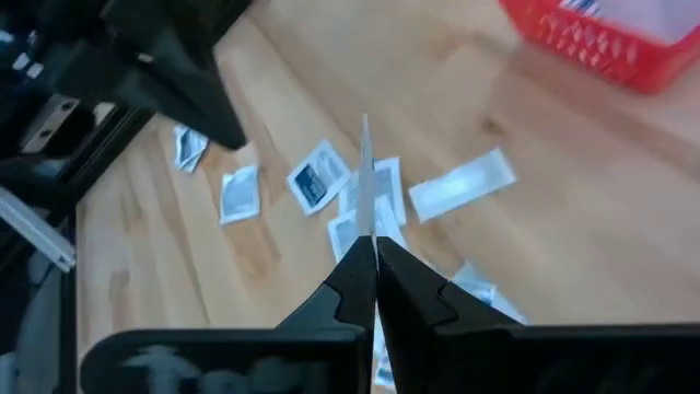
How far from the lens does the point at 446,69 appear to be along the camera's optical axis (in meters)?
0.254

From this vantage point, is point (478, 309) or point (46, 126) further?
point (46, 126)

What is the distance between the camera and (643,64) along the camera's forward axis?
0.156m

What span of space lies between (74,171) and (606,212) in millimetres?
619

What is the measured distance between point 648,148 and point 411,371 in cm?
17.7

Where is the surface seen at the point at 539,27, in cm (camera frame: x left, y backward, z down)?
(-10.9, -19.9, -9.5)

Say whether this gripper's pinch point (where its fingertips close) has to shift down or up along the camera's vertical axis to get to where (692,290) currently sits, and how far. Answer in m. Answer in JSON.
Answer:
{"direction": "down", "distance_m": 0.021}

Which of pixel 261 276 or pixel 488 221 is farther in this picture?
pixel 261 276

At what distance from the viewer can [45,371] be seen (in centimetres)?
39.6

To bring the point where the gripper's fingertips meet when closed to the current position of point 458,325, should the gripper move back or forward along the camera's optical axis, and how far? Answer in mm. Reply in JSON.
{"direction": "back", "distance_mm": 50}

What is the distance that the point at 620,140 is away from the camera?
0.181m

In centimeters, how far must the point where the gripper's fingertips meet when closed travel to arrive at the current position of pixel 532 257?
11.4

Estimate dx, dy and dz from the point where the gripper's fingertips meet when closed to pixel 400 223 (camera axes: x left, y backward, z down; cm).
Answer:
(-2.4, -12.1, -0.1)

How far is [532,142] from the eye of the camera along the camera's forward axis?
20.4cm

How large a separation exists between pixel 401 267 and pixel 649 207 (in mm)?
151

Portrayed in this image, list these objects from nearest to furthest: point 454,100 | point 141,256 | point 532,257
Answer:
point 532,257 < point 454,100 < point 141,256

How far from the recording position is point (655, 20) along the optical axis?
7.30 inches

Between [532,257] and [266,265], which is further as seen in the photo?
[266,265]

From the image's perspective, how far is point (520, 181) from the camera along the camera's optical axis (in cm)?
20.0

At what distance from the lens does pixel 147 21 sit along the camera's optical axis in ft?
0.497

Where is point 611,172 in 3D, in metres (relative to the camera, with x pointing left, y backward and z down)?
(-0.133, -0.178, -0.012)

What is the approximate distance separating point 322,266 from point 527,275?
130 millimetres

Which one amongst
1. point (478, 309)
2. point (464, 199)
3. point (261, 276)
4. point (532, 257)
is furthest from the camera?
point (261, 276)

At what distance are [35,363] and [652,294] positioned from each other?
584mm

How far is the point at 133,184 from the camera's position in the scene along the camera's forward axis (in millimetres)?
447

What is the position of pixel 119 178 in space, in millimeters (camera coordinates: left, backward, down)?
(304, -473, -23)

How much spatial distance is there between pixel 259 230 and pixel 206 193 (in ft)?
0.316
